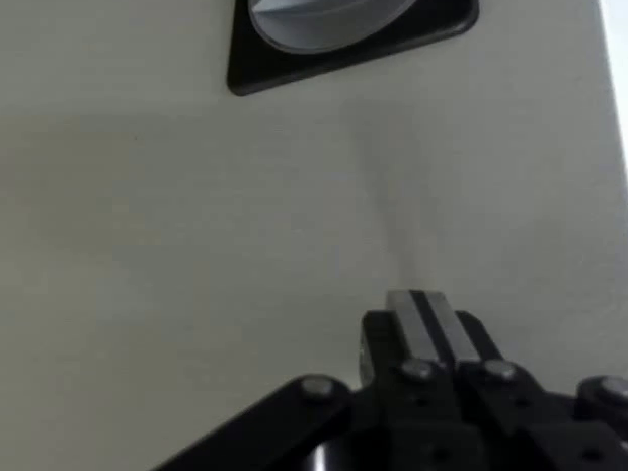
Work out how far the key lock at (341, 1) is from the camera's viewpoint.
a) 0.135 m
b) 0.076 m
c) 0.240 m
c) 0.240 m
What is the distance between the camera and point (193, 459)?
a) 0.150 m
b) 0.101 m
b) 0.101 m
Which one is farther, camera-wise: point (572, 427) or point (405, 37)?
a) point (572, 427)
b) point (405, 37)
b) point (405, 37)
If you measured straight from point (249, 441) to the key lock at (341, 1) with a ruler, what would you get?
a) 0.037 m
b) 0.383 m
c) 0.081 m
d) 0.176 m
d) 0.176 m
